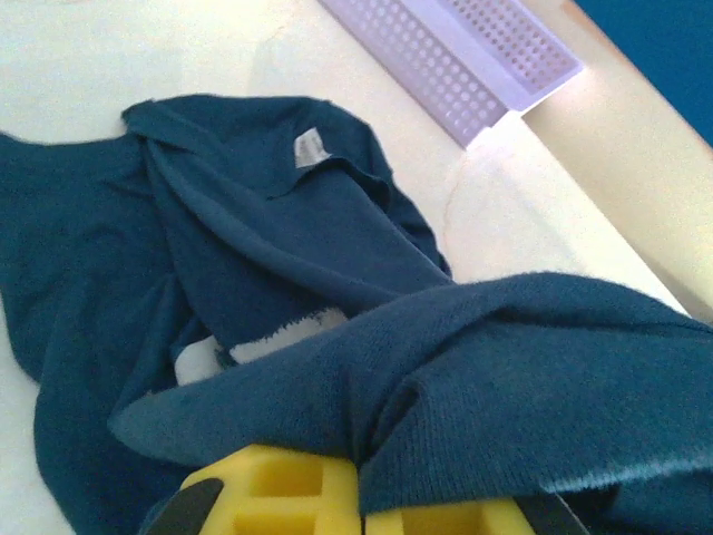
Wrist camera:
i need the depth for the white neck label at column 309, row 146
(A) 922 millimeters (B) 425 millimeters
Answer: B
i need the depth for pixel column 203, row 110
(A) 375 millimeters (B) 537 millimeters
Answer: A
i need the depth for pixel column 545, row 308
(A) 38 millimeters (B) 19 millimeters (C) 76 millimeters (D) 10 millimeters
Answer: C
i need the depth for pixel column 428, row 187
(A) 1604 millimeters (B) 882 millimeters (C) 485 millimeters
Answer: C
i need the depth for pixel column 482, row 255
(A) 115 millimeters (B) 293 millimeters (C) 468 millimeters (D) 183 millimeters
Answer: C
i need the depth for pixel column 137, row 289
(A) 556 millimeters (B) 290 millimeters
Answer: B
